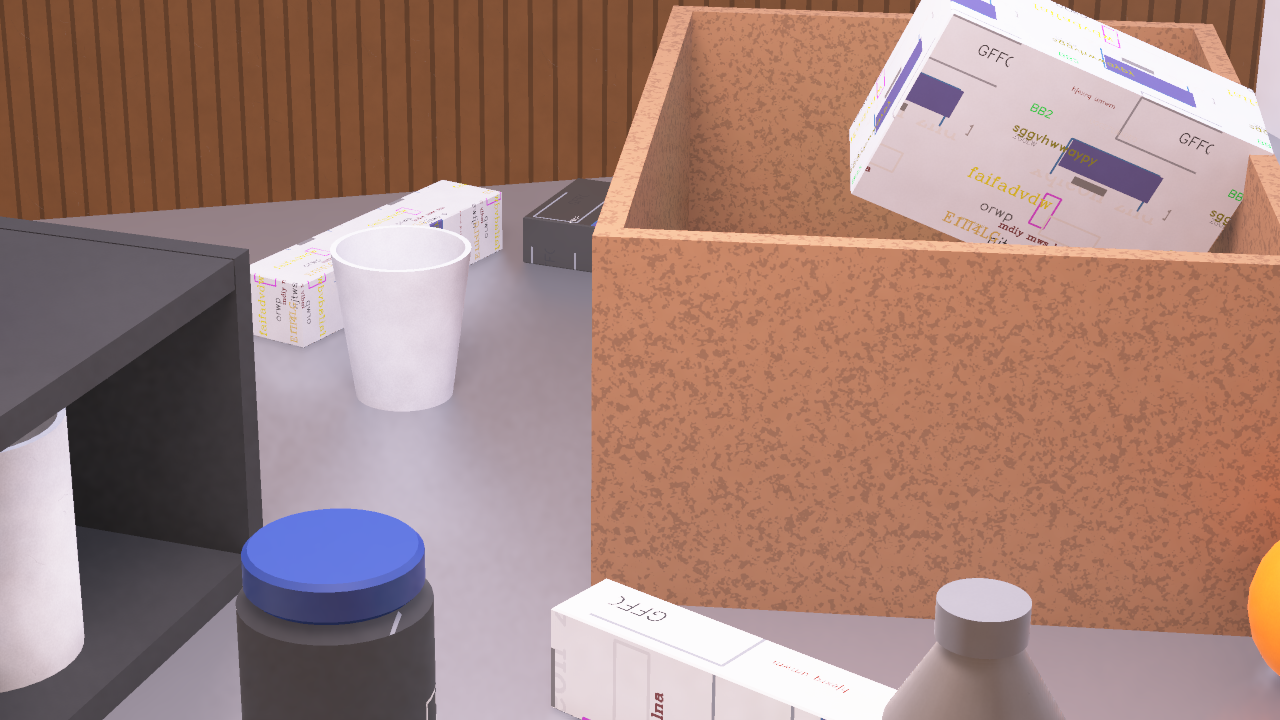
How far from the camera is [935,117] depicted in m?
1.144

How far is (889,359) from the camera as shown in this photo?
1.036 metres

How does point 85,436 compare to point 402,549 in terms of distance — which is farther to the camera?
point 85,436

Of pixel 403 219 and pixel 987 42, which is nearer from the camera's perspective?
pixel 987 42

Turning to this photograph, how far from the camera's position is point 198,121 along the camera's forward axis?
3.733 m

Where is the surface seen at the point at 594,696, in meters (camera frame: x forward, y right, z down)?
(0.986, -0.018, 0.134)

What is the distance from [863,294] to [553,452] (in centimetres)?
26.3

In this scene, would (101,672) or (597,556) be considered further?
(597,556)

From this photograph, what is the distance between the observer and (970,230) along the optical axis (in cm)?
117.6

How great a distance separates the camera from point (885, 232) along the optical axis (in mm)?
1423

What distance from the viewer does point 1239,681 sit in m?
1.031

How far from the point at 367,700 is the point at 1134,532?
0.386 meters

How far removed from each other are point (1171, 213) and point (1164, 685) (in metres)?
0.248

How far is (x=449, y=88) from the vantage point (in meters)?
3.652

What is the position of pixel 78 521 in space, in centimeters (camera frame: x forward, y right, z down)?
(112.4, -25.5, 7.3)

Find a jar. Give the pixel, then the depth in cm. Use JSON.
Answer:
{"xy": [336, 620], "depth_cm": 80.5}

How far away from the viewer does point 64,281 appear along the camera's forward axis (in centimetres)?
102.0

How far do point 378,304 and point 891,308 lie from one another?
32.9 centimetres
